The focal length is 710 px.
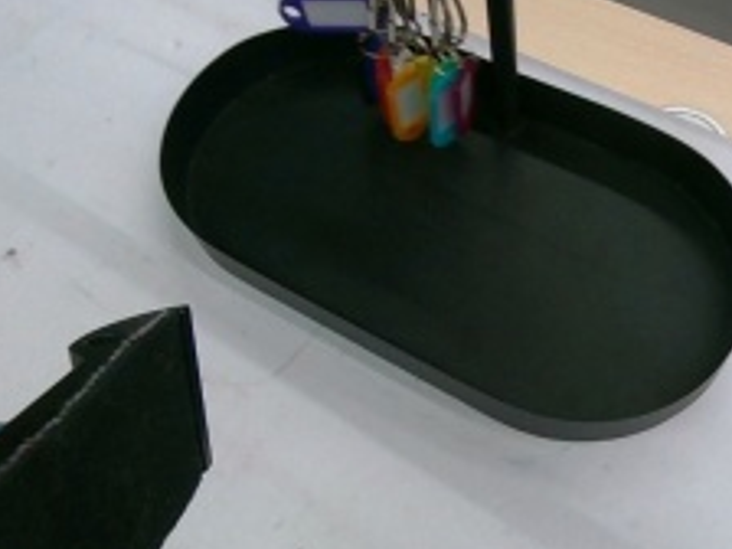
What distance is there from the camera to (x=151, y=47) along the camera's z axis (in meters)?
0.444

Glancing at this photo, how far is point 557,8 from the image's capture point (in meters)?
0.429

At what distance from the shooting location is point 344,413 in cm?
31.4

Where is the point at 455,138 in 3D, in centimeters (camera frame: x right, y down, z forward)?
(4.8, -7.1, 37.2)

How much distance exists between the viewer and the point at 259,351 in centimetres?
33.7

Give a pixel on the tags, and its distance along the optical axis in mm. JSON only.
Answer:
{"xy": [419, 76], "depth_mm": 345}

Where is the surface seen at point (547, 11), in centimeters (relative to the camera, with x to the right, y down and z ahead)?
(11.2, -16.1, 42.9)

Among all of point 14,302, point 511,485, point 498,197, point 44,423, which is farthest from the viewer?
point 14,302

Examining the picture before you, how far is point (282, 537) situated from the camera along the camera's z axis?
0.965 feet

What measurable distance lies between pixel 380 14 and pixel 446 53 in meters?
0.038

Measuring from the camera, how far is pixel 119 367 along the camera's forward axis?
0.255 ft

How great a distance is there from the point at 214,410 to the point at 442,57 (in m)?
0.195

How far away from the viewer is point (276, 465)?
0.309m

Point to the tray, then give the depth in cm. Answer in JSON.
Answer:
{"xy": [508, 256], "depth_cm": 33.4}

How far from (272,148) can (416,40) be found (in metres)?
0.102

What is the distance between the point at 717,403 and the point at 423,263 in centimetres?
14.8

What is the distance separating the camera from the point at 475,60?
0.352 m

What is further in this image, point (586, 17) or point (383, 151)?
point (586, 17)

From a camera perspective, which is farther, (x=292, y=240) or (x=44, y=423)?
(x=292, y=240)
